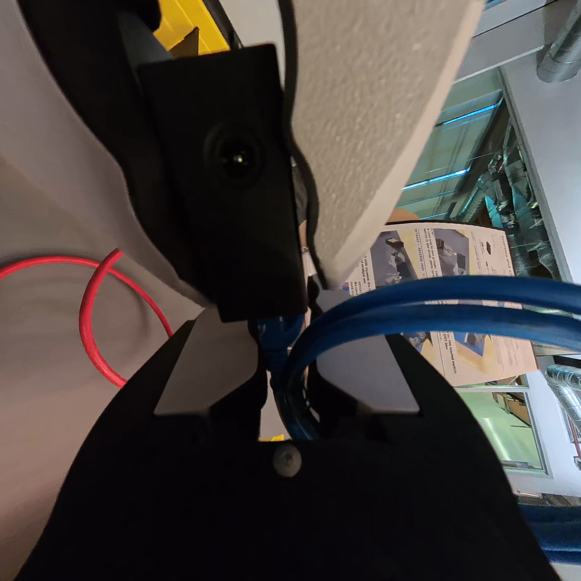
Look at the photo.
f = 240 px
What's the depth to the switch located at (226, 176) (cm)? 4.7
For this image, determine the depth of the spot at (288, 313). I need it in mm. 62
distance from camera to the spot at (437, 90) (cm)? 3.4
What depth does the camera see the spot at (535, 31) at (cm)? 229.9
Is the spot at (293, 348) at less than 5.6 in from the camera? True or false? true
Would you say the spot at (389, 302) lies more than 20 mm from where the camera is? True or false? true
